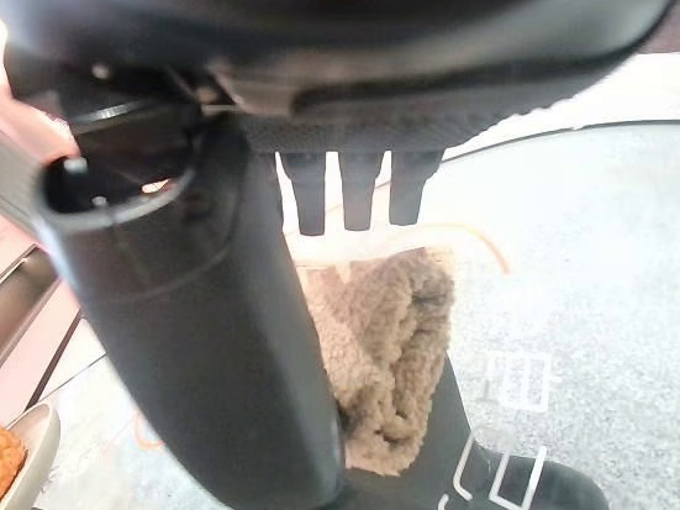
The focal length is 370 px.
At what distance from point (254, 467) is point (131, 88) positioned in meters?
0.079

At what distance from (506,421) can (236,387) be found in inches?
4.24

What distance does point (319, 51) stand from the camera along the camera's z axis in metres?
0.049

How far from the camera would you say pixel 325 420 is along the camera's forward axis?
0.294ft

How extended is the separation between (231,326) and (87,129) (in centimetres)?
3.7

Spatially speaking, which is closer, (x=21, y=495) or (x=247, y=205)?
(x=247, y=205)

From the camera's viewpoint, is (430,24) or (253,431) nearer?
(430,24)

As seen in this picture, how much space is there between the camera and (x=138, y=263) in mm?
54

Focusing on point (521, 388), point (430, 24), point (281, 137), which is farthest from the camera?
point (521, 388)

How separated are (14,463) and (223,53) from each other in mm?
468

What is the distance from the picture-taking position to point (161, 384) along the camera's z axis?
0.215 ft

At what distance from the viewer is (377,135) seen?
70mm

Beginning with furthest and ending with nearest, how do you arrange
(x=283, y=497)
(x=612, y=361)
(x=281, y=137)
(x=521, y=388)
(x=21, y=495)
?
(x=612, y=361), (x=21, y=495), (x=521, y=388), (x=283, y=497), (x=281, y=137)

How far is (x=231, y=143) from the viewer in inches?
2.38

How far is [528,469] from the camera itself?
121 millimetres

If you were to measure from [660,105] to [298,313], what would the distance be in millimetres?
917

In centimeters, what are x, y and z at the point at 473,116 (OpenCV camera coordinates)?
(2.2, -2.3, 6.3)

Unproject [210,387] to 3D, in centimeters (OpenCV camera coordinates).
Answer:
(-2.4, 2.5, 6.8)

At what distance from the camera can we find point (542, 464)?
0.121 metres

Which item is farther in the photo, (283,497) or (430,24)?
(283,497)

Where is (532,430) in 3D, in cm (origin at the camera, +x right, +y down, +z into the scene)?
(6.5, 5.9, 12.8)

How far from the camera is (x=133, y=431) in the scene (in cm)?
31.9

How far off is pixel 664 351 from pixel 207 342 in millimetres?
566
